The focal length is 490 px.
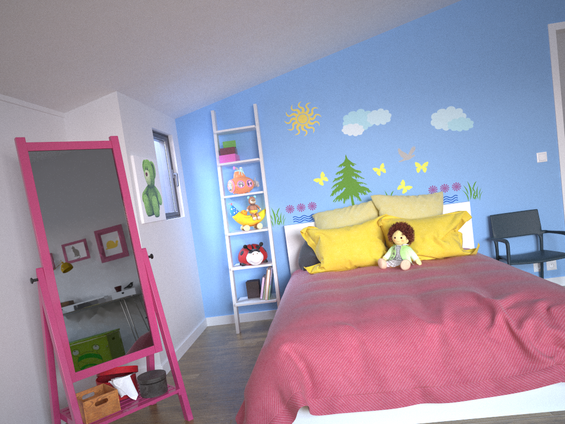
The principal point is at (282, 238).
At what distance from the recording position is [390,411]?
2.14 m

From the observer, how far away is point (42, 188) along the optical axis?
2255 mm

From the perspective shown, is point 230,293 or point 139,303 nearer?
point 139,303

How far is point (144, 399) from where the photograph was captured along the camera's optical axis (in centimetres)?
239

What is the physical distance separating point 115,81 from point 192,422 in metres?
1.96

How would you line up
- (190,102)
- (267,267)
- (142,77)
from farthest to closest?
1. (267,267)
2. (190,102)
3. (142,77)

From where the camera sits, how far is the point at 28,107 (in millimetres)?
2686

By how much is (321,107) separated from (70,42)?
7.58ft

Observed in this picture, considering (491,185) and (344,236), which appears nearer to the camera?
(344,236)

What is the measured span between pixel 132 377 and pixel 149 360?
0.67 ft

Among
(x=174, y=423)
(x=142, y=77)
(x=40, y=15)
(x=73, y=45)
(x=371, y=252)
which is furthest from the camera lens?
(x=371, y=252)

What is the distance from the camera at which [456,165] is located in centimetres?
408

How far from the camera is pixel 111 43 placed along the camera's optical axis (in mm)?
2372

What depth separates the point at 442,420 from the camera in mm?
2123

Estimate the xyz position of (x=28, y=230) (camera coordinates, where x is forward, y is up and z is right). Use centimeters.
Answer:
(257, 4, -133)

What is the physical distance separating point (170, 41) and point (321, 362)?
1.83m

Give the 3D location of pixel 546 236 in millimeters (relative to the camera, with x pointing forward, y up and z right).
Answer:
(4072, 24, 2201)

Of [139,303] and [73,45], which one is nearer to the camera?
[73,45]

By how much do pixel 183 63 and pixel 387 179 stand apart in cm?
196

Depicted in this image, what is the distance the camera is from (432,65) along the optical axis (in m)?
4.02

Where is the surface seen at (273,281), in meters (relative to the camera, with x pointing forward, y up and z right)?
(4.30, -0.37, -0.08)

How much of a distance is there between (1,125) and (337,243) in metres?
2.21

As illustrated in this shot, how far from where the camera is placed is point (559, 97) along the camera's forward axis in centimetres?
395
